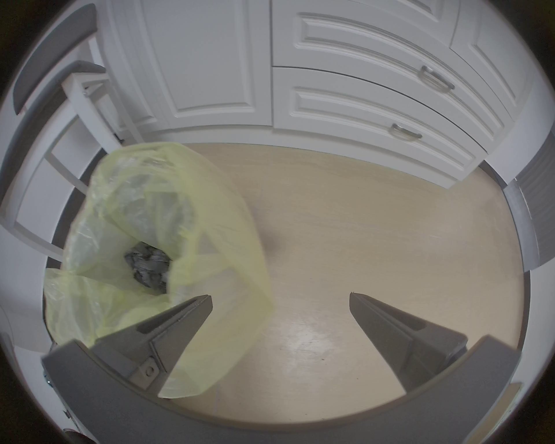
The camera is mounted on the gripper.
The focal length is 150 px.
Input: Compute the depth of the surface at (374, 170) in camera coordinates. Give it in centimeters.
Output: 45.3
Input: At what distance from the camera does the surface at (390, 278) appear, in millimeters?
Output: 307
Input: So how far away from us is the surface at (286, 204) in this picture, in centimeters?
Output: 39.9
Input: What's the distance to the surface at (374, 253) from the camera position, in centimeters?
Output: 33.7
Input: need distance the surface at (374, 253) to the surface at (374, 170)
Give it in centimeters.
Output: 29.9
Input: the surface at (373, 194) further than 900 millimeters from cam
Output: no
